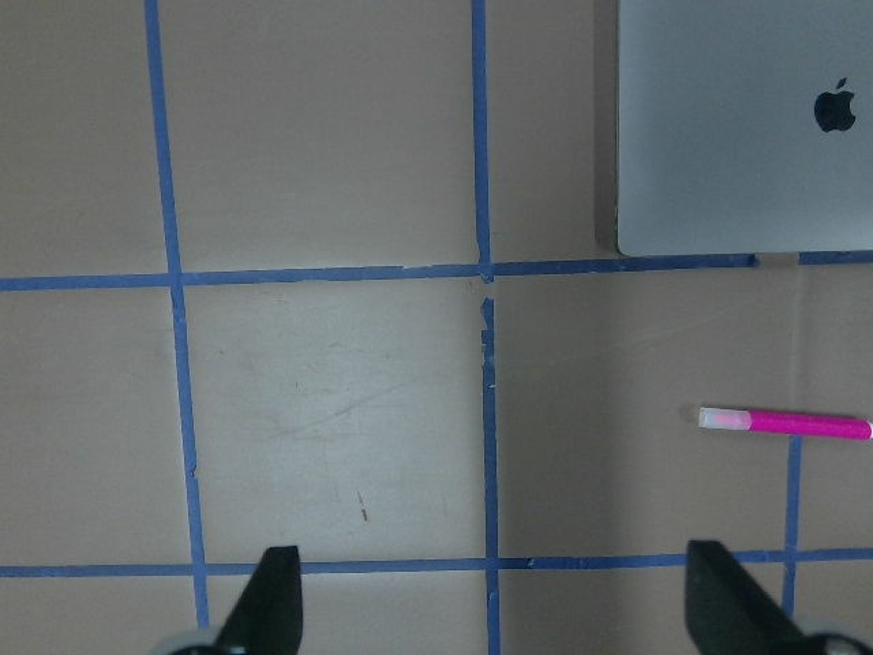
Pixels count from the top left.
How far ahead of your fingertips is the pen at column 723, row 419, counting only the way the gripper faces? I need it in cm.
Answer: 32.9 cm
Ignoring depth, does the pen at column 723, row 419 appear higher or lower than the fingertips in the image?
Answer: higher
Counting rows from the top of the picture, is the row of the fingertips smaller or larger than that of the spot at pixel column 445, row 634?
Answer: smaller
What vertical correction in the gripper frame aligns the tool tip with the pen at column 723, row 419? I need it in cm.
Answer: down: 4.9 cm
